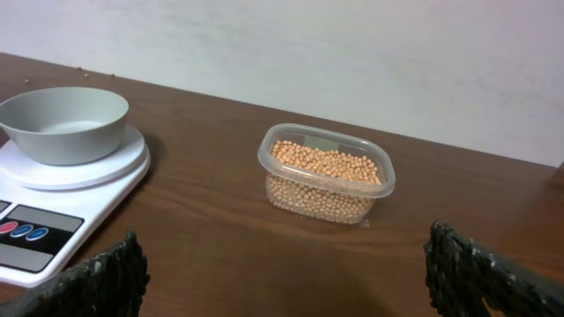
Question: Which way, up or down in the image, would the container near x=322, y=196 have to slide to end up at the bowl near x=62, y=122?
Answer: Up

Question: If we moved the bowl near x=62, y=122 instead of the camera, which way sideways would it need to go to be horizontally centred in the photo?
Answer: Right

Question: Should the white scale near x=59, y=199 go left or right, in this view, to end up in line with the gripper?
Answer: Right

